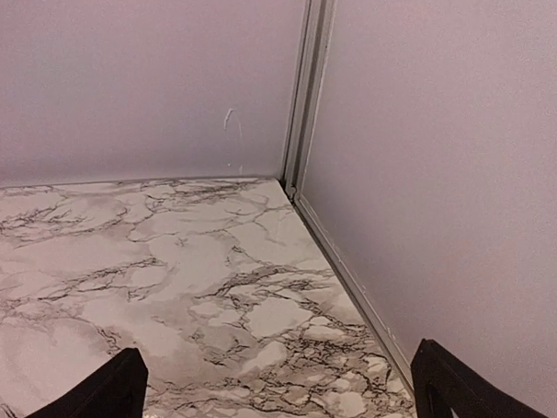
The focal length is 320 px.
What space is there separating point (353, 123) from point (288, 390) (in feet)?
0.975

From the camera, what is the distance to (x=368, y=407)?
0.192 m

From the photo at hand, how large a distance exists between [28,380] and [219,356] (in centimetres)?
15.0

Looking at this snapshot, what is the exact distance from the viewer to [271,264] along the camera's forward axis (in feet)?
1.041

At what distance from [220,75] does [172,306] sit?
0.322 meters

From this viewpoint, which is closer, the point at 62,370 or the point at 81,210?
the point at 62,370

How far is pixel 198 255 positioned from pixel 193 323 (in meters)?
0.087

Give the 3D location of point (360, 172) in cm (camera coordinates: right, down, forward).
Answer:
(9.5, -4.2, 35.8)

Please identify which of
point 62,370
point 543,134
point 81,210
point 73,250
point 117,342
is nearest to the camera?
point 543,134

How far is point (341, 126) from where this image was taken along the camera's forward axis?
0.395 meters

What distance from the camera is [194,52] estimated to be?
1.295 feet

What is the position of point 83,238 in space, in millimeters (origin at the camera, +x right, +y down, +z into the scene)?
(-215, 32, 303)

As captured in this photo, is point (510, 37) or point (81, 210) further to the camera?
point (81, 210)

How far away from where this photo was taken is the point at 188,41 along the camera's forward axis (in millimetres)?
385

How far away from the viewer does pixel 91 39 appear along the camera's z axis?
1.102ft

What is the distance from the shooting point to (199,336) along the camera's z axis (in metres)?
0.230

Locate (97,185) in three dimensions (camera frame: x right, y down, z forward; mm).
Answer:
(-258, -33, 402)

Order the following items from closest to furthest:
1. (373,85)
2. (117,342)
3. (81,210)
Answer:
1. (117,342)
2. (373,85)
3. (81,210)

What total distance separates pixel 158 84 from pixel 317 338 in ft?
1.243

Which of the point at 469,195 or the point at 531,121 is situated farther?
the point at 469,195

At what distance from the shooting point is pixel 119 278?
0.266 meters

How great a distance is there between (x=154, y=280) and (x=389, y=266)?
0.227 metres

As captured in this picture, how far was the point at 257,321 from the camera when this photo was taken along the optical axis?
0.253 m
